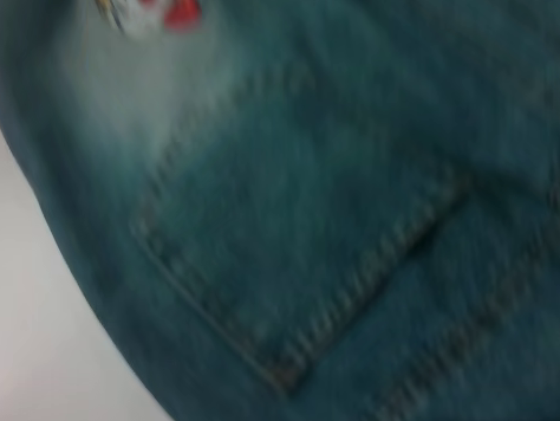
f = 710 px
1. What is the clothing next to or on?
The clothing is on or next to a plain white surface.
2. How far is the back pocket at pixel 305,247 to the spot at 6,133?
roughly 20.0 centimetres
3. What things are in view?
Denim garment, stitched pocket, red-and-white design, white surface
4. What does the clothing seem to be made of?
Blue-green denim
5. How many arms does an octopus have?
An octopus has eight arms.
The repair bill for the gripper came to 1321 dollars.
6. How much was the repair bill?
The repair bill was 1321 dollars.
